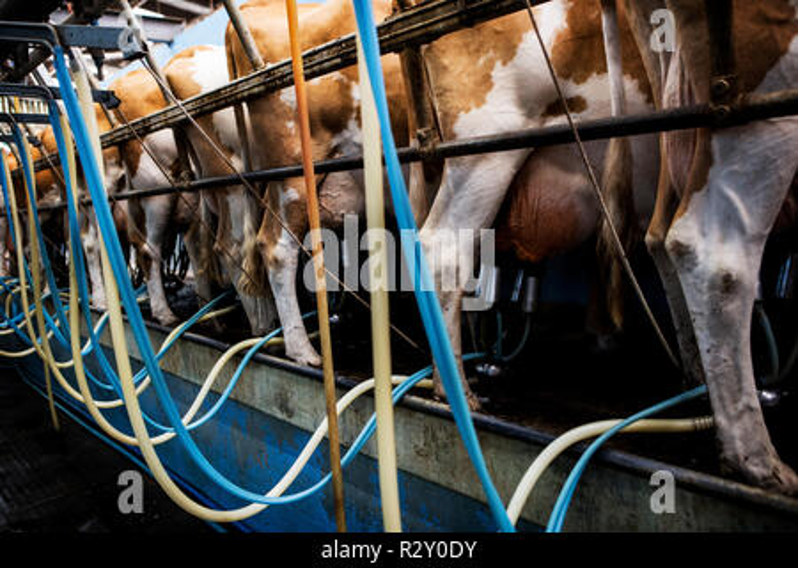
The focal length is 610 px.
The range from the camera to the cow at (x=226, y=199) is 2.9 m.
